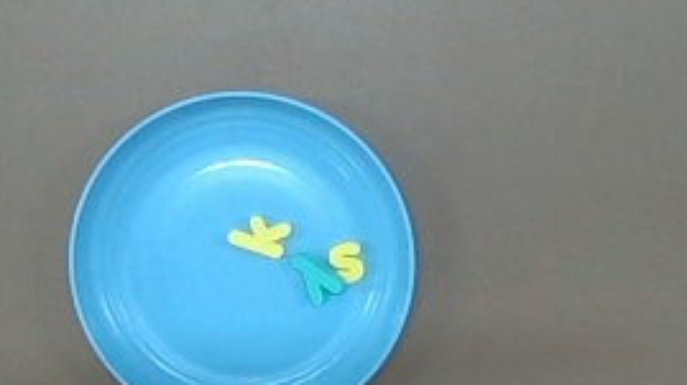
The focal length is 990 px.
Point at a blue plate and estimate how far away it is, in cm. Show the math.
Position in the image: (228, 335)
Edge pixels: (70, 262), (412, 262)
Size in pixels = 412 − 70 = 342 px
Actual size ≈ 19.6 cm
Distance from the camera = focal length × actual size ÷ size in pixels = 990 × 19.6 ÷ 342 = 56.7 cm
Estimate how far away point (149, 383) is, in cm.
58.2
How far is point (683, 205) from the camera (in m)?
0.583
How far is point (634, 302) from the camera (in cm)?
59.1
